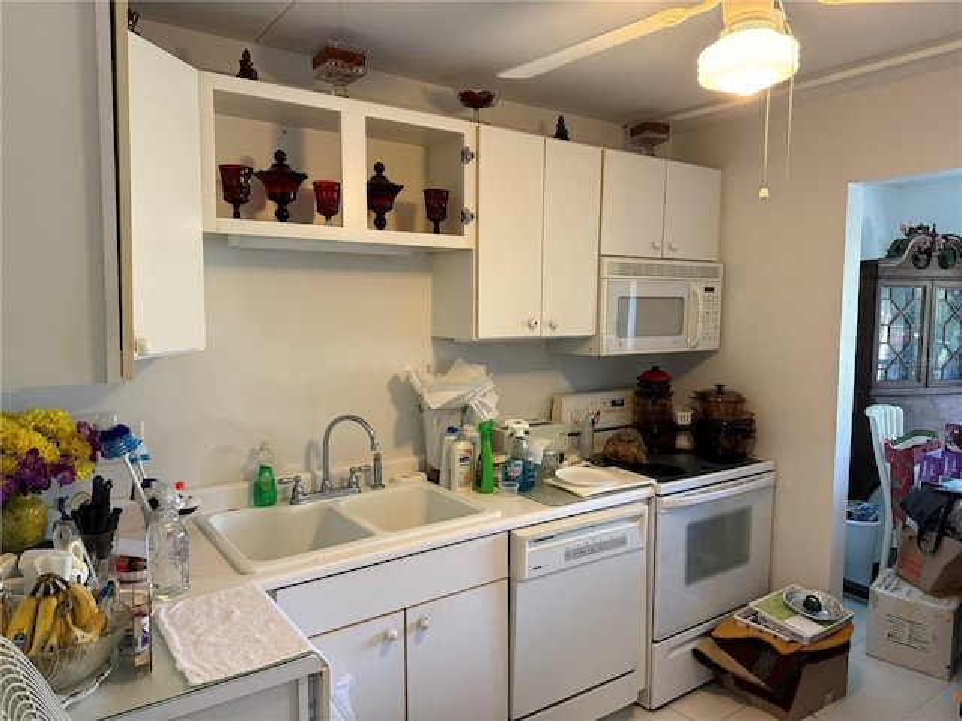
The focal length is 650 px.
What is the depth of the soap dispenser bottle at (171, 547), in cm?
152.9
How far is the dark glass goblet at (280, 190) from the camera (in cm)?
202.7
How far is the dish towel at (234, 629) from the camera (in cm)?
134.3
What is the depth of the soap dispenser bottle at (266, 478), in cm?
217.4
